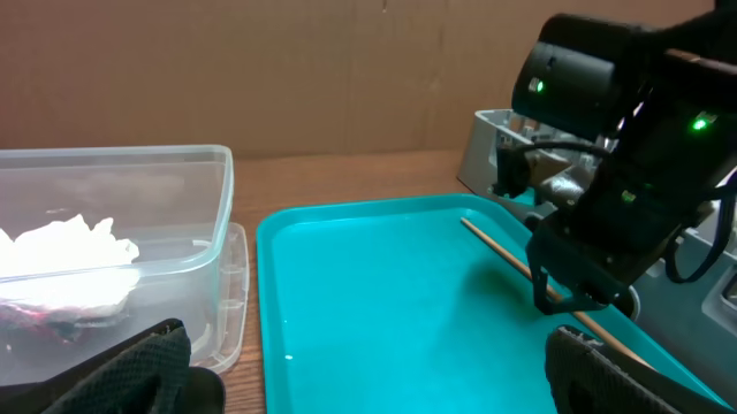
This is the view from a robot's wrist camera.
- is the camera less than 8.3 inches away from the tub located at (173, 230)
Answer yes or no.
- No.
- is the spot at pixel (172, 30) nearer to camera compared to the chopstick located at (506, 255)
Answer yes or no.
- No.
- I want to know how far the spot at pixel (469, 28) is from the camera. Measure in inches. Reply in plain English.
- Somewhere near 23.0 inches.
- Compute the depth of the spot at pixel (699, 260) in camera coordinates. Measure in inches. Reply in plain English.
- The depth is 11.2 inches.
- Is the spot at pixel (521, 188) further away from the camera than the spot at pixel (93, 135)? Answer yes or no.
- No.
